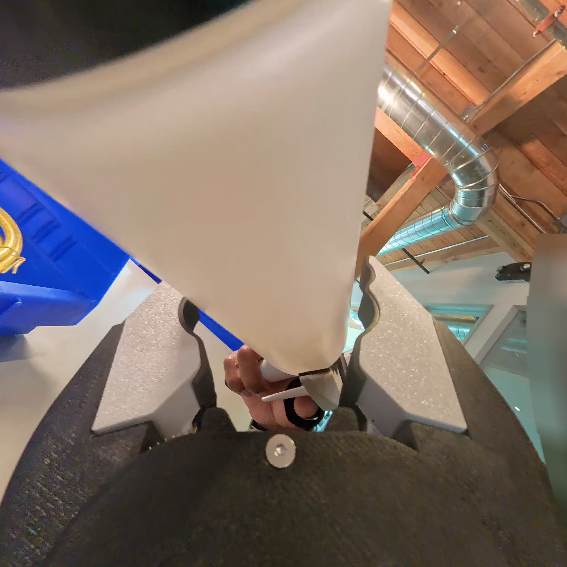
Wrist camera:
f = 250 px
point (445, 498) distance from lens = 44 mm
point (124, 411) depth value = 61 mm
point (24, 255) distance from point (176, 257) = 250 mm
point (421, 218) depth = 2515 mm
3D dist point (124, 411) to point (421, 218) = 2910 mm
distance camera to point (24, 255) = 208 mm
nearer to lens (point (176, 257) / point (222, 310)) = point (176, 257)
